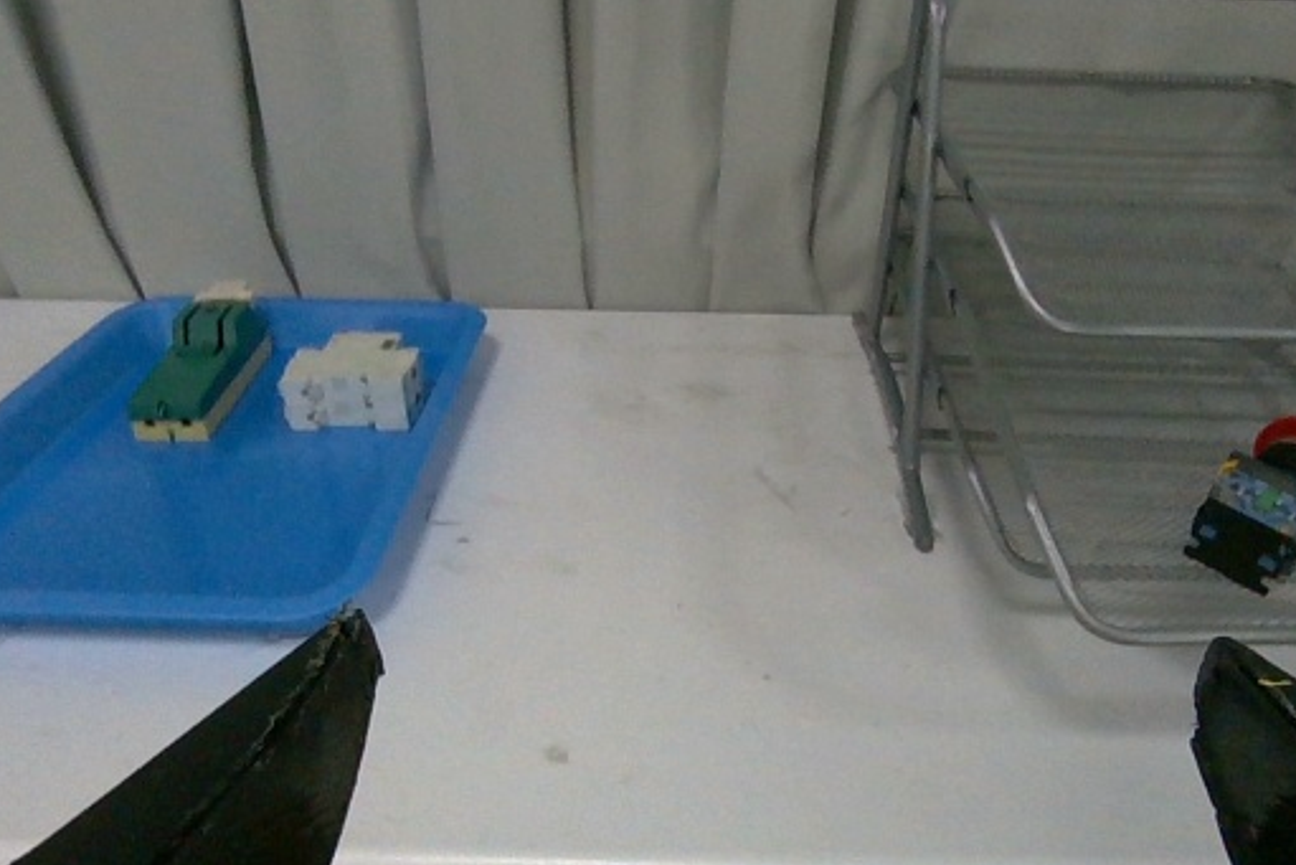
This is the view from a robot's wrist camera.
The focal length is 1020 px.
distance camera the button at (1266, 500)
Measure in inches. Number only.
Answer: 15
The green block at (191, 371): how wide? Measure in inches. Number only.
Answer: 2
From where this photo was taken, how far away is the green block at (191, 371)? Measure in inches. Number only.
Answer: 25
